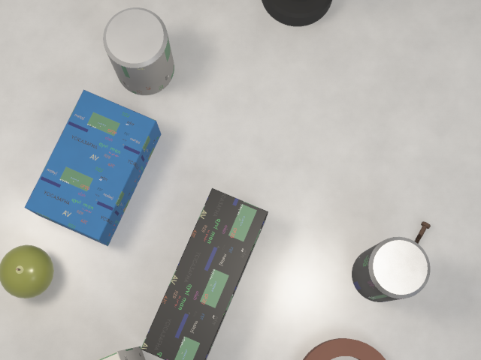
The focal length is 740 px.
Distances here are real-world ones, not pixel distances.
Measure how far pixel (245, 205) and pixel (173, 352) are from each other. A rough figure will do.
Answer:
Straight-line distance, pixel (245, 205) to pixel (173, 352): 7 in.
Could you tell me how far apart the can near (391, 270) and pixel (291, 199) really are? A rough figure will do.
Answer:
The actual distance between the can near (391, 270) and pixel (291, 199) is close to 7 in.
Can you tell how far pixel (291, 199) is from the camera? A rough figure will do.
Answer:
The camera sees pixel (291, 199) at a depth of 36 in.
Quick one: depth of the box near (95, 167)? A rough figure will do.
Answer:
Along the camera's viewing axis, the box near (95, 167) is 34 in out.
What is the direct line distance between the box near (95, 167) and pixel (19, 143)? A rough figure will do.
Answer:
A string stretched from the box near (95, 167) to pixel (19, 143) would measure 5 in.
